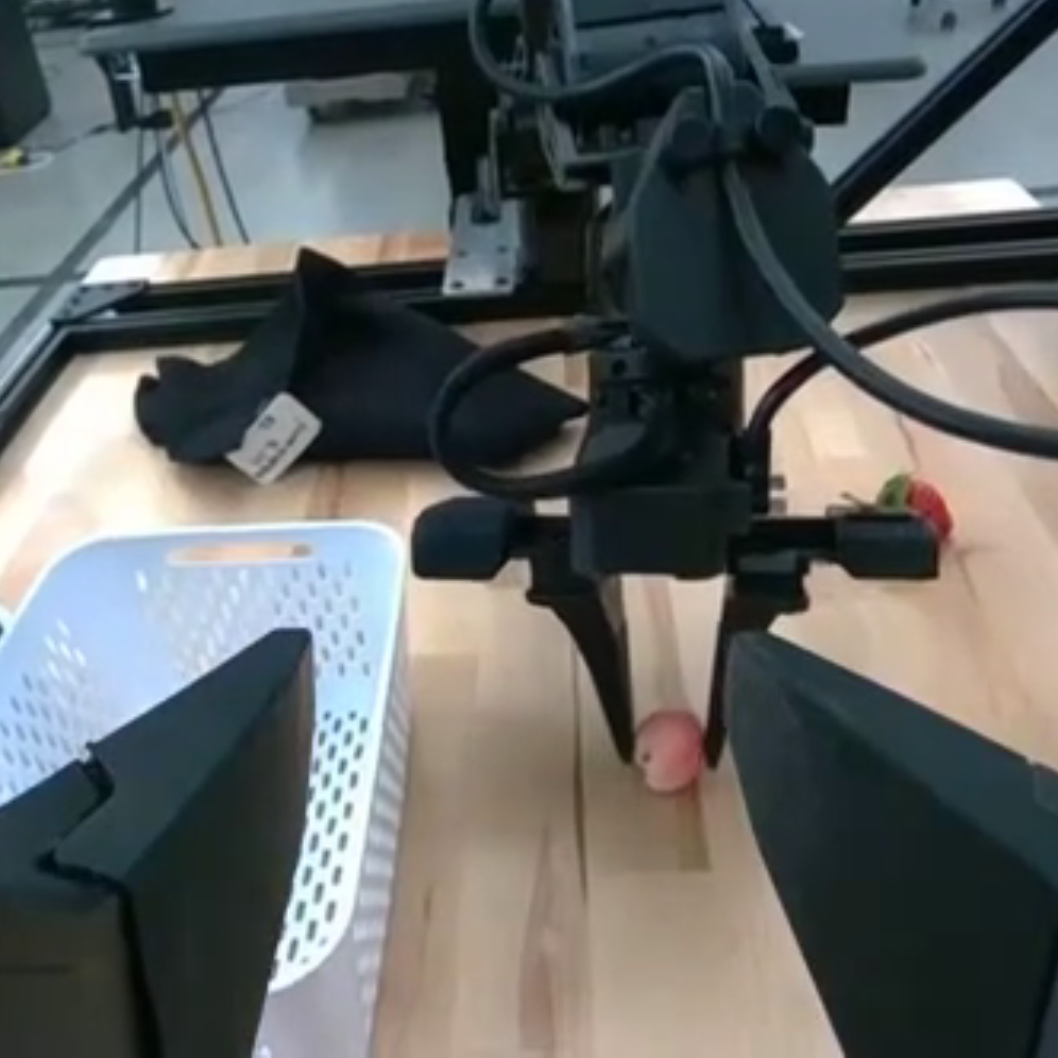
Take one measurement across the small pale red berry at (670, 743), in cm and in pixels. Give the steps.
Actual size ≈ 4.0 cm
Opposite edges: (670, 709), (670, 791)
Apparent size = 791 - 709 = 82 px
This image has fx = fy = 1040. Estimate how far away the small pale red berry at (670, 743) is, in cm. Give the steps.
Distance from the camera = focal length · actual size / apparent size = 1040 · 4.0 / 82 = 50.7 cm
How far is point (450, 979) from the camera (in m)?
0.426
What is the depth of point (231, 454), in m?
0.800
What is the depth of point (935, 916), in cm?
7.0
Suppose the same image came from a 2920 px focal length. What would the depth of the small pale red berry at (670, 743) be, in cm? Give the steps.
Distance from the camera = focal length · actual size / apparent size = 2920 · 4.0 / 82 = 142.4 cm
